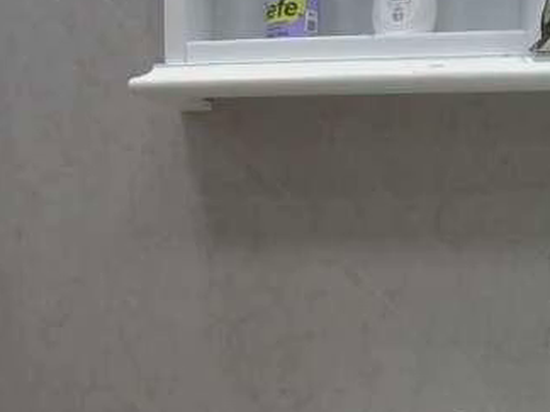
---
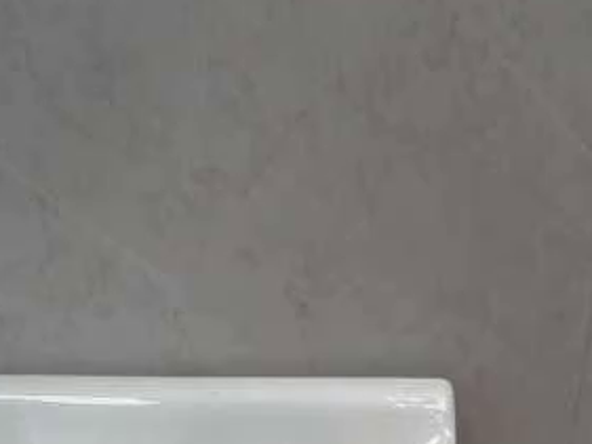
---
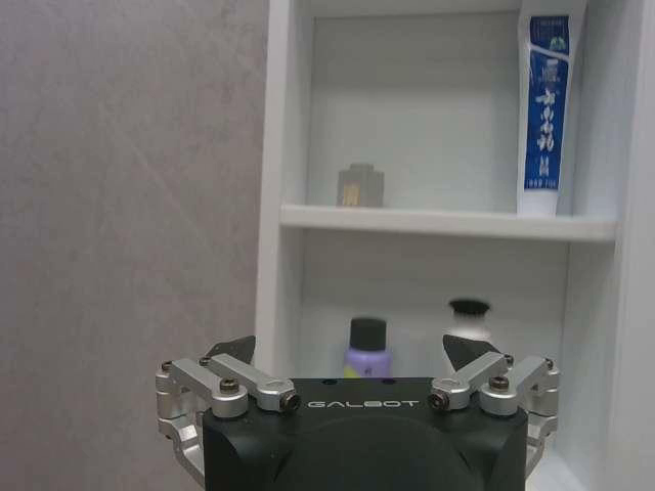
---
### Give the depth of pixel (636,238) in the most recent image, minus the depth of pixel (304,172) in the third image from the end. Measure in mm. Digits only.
-337

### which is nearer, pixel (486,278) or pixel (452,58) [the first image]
pixel (452,58)

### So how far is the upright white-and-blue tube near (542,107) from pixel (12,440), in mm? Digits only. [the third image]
713

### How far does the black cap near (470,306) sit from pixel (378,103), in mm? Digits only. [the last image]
226

